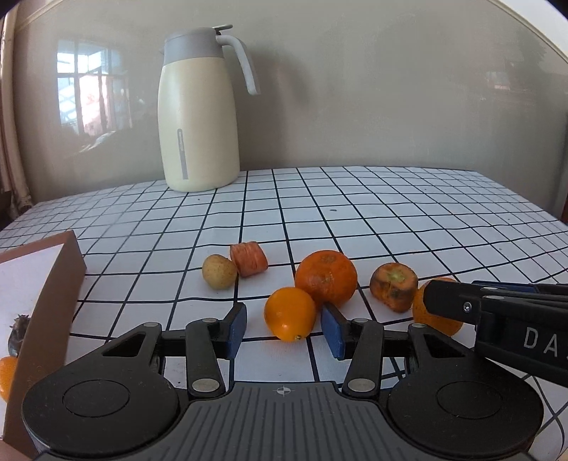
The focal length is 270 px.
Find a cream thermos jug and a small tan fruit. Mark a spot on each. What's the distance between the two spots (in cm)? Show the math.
Cream thermos jug: pixel (197, 124), depth ≈ 35.5 cm
Small tan fruit: pixel (219, 271), depth ≈ 19.2 cm
Difference in the image plane ≈ 21.8 cm
Depth difference = 35.5 - 19.2 = 16.3 cm
Total distance = √(difference in the image plane² + depth difference²) = √(21.8² + 16.3²) = 27.2 cm
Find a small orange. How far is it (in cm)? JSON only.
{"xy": [290, 313], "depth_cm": 15.0}
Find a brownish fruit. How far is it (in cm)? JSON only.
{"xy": [393, 286], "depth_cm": 16.9}
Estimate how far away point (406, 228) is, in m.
0.28
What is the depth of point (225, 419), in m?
0.05
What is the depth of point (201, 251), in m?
0.25
